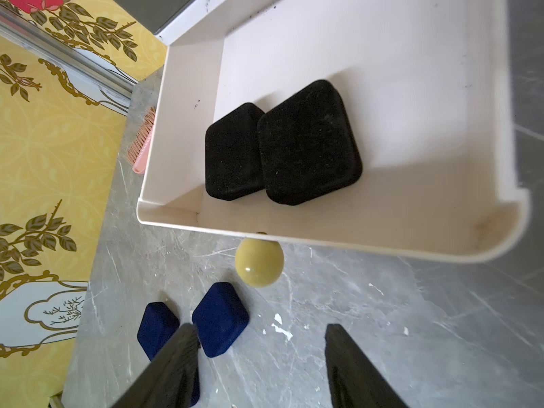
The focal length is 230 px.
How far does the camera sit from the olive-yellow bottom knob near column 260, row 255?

approx. 5.3 inches

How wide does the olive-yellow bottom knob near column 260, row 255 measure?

approx. 1.1 inches

